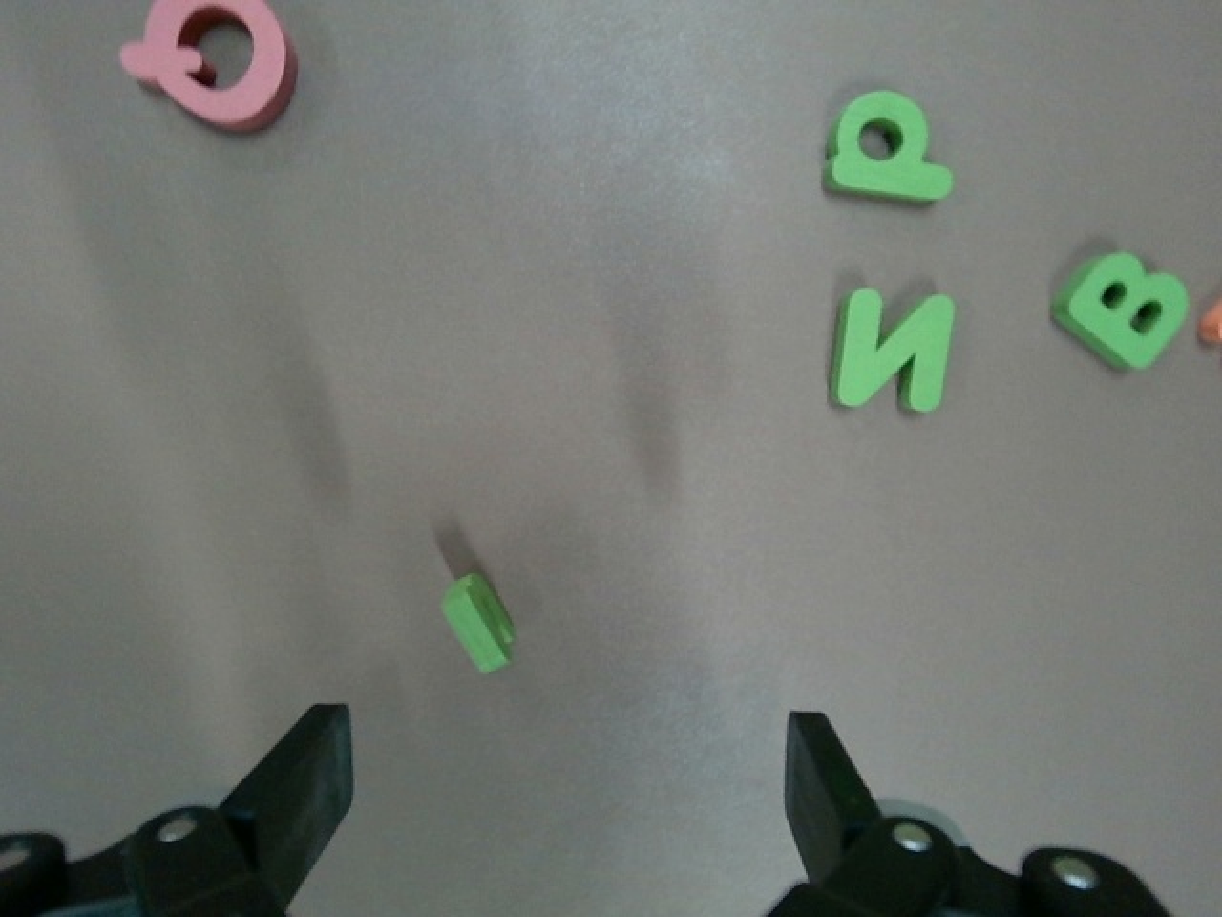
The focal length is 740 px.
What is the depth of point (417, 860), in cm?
23.2
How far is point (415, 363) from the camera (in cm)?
20.0
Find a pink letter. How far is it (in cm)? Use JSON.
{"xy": [167, 62], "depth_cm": 17.6}
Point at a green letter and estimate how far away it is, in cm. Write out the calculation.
Position in the image: (913, 352)
Edge pixels: (836, 345), (948, 354)
Apparent span = sqrt((948 - 836)^2 + (354 - 345)^2) = 112 px
Real span: about 3.2 cm
Distance = focal length * real span / apparent span = 740 * 3.2 / 112 = 21.1 cm
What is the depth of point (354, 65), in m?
0.184
